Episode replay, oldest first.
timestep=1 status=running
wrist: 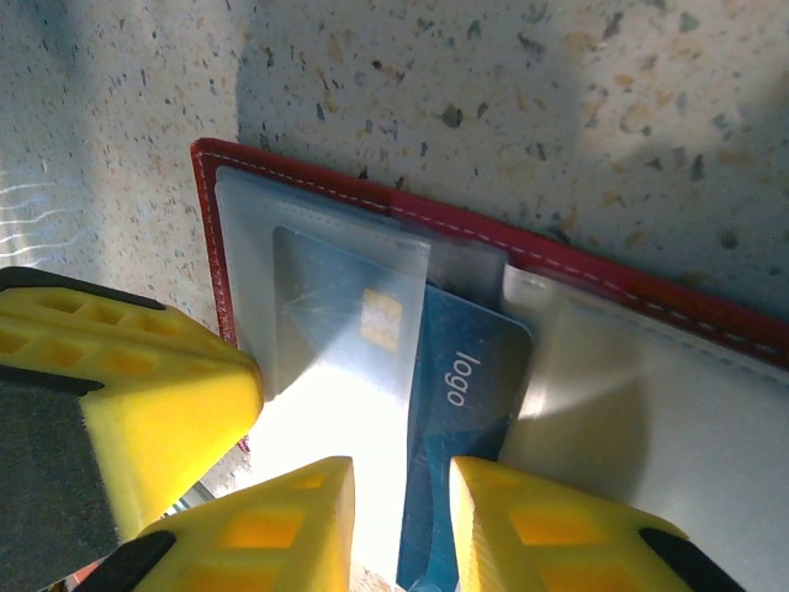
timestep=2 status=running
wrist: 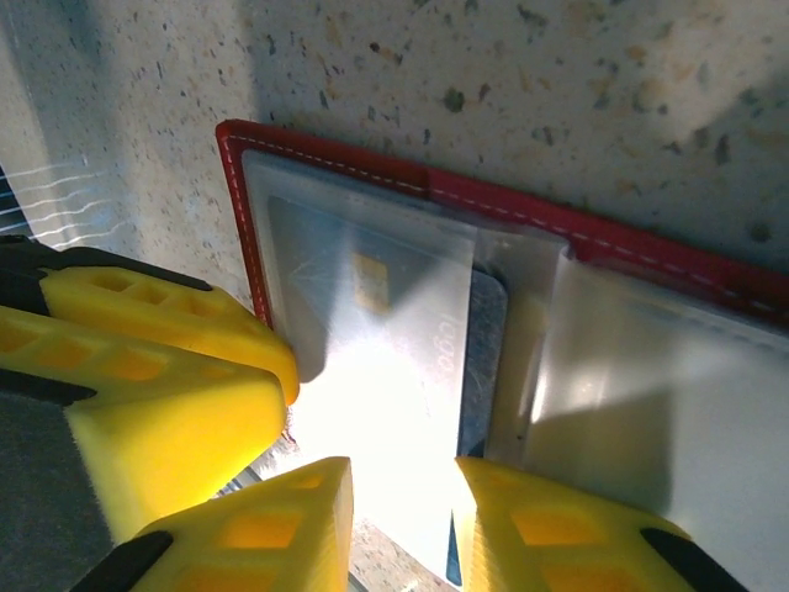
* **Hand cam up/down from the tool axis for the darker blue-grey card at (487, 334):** Up
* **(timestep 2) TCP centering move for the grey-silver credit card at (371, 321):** Left 6 mm; up 28 mm
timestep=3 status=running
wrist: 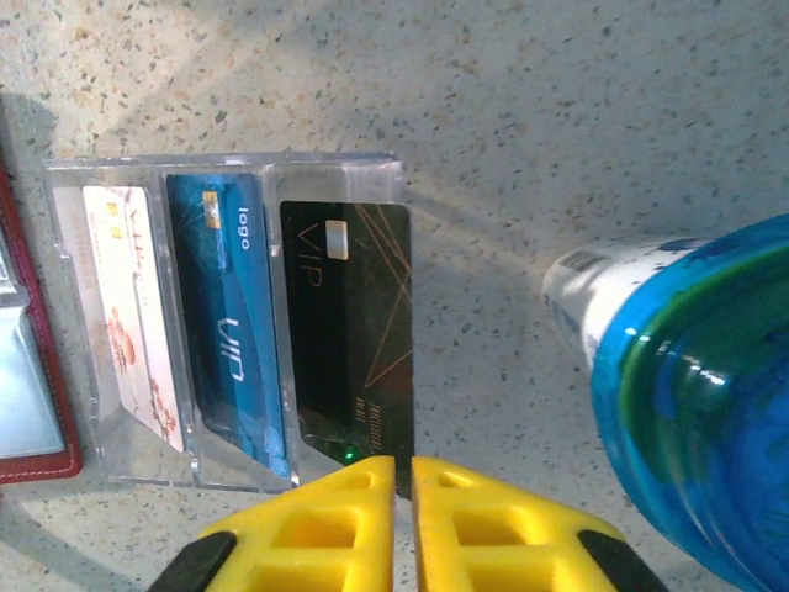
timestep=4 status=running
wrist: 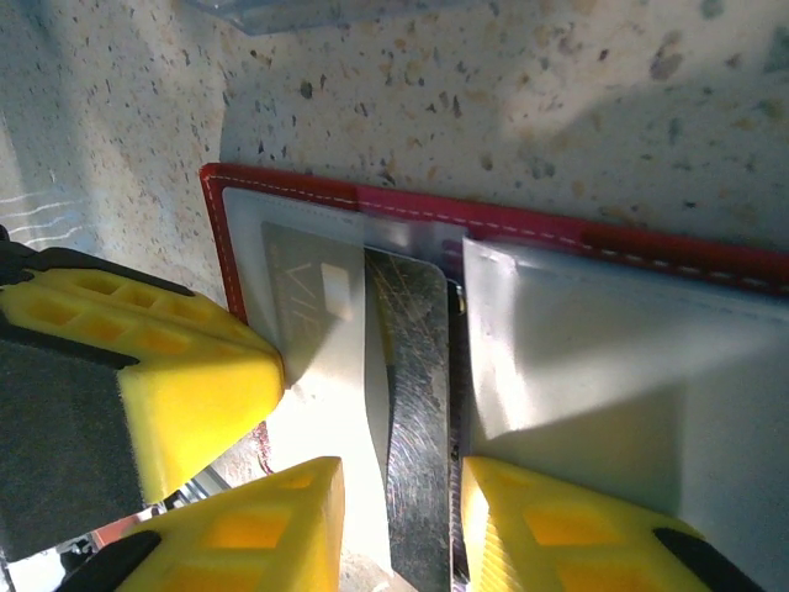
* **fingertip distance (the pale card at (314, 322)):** 40 mm
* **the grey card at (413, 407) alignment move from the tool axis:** Right 2 mm; up 10 mm
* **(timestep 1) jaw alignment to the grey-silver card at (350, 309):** Left 10 mm; up 30 mm
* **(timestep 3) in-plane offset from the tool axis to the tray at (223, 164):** Left 51 mm; up 47 mm
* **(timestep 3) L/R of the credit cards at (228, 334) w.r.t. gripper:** Left
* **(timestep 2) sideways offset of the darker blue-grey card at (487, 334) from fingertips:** Right 12 mm
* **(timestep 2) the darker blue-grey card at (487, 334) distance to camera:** 73 mm
